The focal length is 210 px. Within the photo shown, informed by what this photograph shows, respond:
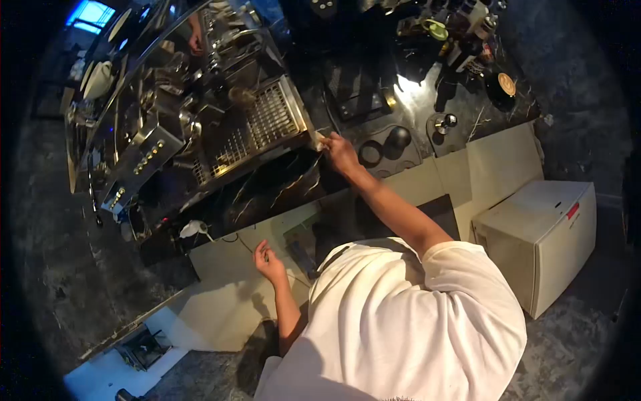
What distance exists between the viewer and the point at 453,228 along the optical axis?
4.673 feet

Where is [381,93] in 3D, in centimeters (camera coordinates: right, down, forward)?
(17.4, -34.4, 56.2)

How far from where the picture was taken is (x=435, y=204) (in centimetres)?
149.3

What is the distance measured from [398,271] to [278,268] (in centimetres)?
31.2

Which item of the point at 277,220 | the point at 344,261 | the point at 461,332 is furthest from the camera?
the point at 277,220

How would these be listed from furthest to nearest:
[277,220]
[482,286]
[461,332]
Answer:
[277,220]
[482,286]
[461,332]

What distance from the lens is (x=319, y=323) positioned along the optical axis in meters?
0.291

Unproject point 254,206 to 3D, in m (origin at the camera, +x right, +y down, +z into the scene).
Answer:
(-0.238, 0.010, 0.664)

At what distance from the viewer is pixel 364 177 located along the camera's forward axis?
48.8cm

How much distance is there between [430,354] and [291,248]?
5.254ft

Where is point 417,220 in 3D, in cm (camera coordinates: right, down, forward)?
(18.8, 3.3, 39.4)

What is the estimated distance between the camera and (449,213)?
1.432m

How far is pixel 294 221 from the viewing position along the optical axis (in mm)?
1616

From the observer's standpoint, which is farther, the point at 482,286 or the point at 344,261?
the point at 344,261

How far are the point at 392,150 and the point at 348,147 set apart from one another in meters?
0.142

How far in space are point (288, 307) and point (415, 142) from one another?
598mm

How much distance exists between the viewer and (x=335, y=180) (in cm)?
61.0

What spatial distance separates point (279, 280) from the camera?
0.503 meters

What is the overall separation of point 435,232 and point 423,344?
26.0cm

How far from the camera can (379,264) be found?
384 millimetres

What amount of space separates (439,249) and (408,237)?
0.095 meters
